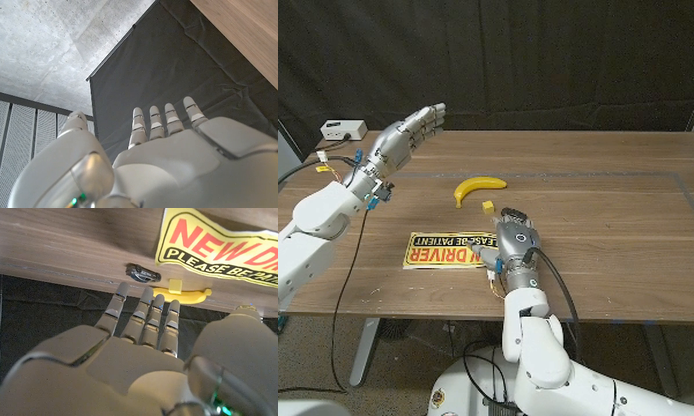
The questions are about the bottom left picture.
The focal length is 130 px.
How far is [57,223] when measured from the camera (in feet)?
0.562

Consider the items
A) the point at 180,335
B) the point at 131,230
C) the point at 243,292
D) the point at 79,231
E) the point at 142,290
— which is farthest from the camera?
the point at 180,335

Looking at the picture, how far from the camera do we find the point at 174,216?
11.4cm

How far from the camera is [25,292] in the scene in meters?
0.733

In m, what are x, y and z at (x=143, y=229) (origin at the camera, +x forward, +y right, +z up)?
(0.144, 0.007, 0.083)

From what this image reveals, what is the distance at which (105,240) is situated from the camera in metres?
0.185

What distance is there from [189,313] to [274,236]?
61.2 cm

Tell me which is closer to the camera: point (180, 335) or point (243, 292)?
point (243, 292)

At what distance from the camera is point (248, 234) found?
0.109 m

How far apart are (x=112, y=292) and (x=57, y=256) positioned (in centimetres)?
39.1

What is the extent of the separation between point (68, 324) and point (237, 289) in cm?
74.4

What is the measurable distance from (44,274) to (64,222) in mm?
417

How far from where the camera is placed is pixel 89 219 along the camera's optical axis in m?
0.149

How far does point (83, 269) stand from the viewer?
0.351 m

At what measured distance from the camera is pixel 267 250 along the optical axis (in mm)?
124

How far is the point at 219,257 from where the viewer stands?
15.8 centimetres

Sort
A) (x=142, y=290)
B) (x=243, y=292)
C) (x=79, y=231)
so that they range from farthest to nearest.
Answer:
(x=142, y=290) > (x=243, y=292) > (x=79, y=231)

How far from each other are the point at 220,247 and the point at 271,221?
0.159ft

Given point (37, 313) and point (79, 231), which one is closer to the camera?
point (79, 231)

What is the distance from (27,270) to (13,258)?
0.150 metres

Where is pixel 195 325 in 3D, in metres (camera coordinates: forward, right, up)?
(0.688, 0.323, -0.072)

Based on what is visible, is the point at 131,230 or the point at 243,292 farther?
the point at 243,292

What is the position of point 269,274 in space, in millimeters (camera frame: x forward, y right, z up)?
(172, 200, 53)
